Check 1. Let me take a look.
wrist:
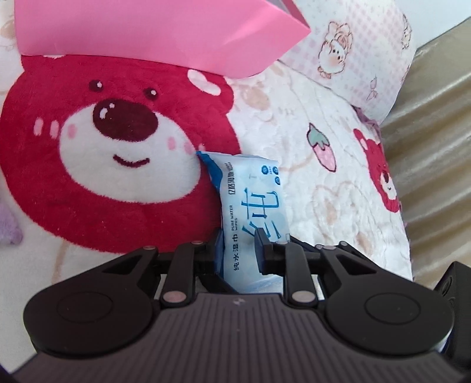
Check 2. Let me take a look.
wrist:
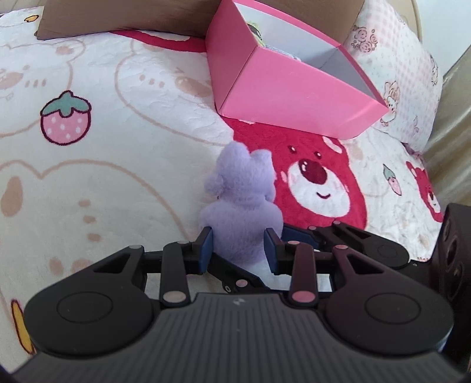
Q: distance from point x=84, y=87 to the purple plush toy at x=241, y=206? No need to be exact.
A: Around 228 mm, point to point.
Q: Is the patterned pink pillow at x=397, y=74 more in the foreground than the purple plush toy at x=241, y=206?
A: no
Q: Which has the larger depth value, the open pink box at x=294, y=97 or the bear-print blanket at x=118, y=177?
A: My answer is the open pink box.
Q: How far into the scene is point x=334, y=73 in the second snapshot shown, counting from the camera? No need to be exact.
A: Maybe 419 mm.
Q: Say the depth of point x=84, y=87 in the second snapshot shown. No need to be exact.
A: It's about 196 mm away.
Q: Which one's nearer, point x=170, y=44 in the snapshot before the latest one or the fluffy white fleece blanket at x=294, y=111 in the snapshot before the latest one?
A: The nearer one is point x=170, y=44 in the snapshot before the latest one.
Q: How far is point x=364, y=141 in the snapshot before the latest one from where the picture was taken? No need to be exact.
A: 466 mm or so.
